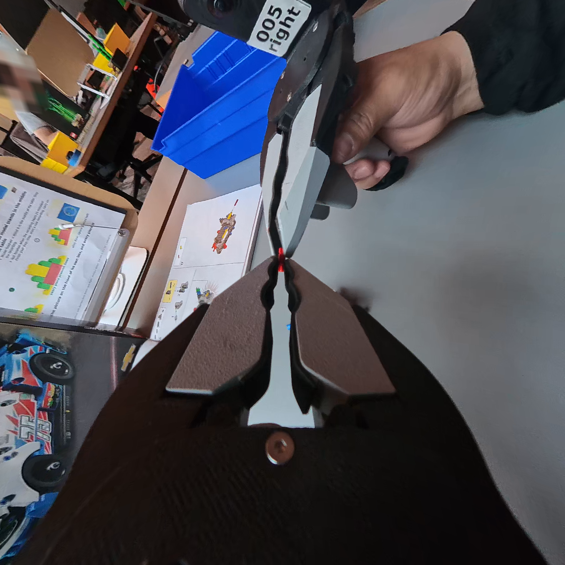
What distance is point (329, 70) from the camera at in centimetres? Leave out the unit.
13.6
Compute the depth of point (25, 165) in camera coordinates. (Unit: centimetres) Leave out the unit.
40.4
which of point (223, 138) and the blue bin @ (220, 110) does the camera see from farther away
point (223, 138)
